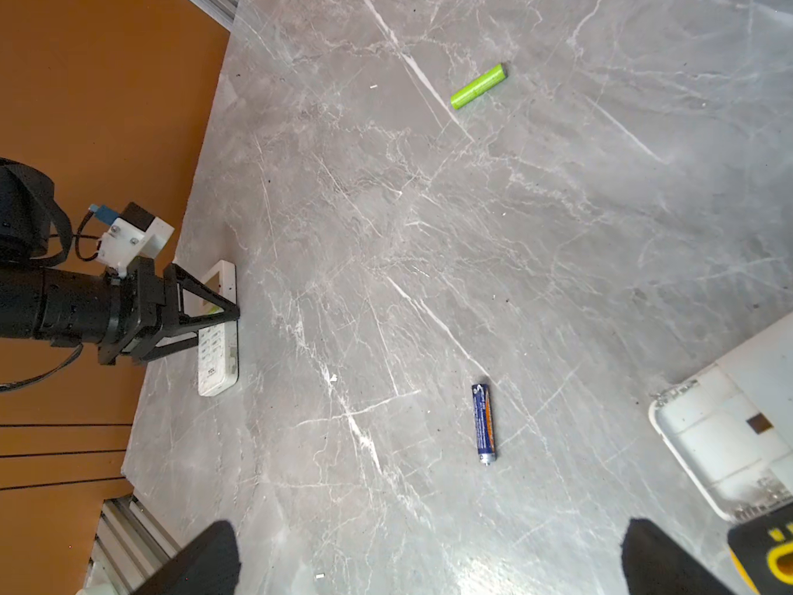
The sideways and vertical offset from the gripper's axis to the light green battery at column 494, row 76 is 5.0 cm right and 10.3 cm up.
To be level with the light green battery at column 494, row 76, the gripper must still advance 25.7 cm.
